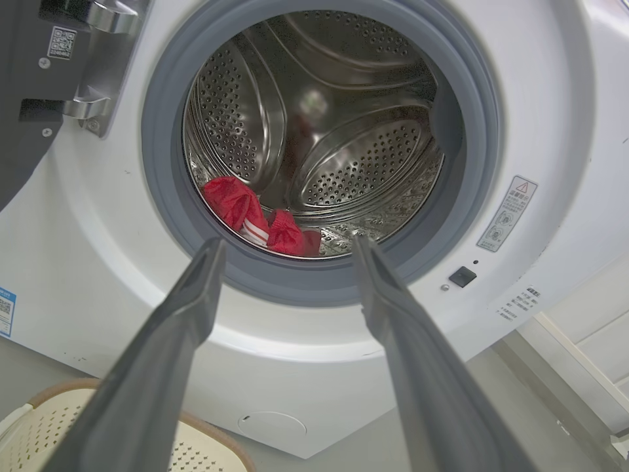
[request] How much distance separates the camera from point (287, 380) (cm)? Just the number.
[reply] 46.4
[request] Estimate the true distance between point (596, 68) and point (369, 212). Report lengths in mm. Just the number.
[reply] 511
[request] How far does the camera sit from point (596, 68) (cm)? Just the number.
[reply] 24.9
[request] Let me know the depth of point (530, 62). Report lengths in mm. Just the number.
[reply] 261
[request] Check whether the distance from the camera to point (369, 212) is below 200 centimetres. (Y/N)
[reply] Y
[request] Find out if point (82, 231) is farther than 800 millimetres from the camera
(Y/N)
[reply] N
